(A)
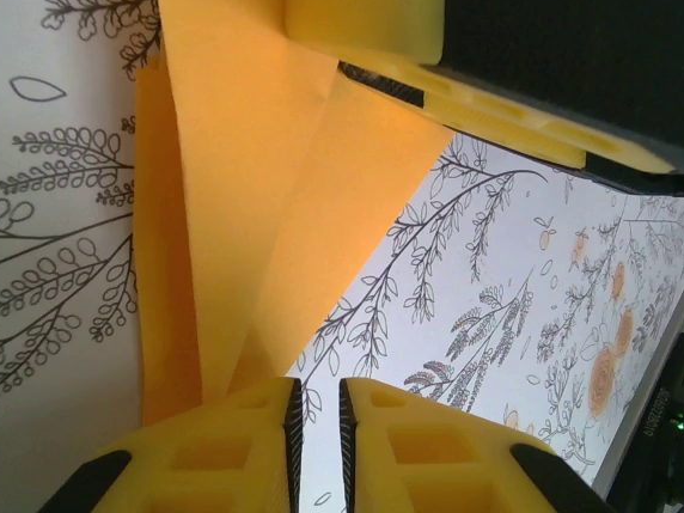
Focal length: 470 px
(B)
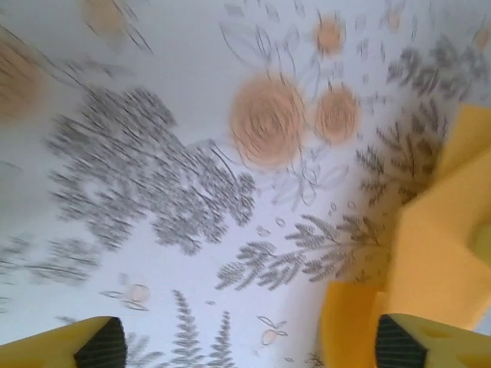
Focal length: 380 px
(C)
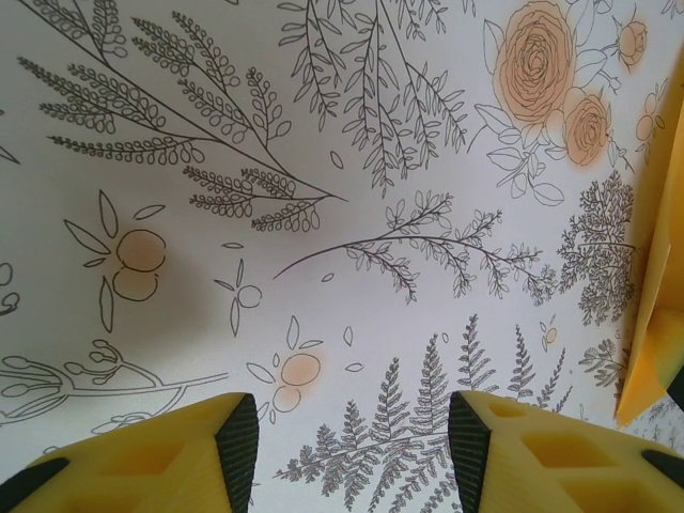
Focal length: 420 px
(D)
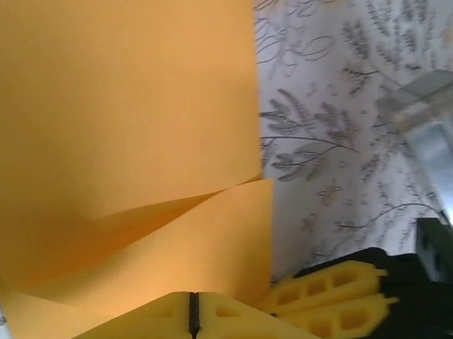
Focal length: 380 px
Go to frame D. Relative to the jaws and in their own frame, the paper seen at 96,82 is one inch to the left, two inches up and one inch forward.
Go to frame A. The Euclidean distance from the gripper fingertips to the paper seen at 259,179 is two inches.
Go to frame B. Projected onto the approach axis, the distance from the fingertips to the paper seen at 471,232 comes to three inches.
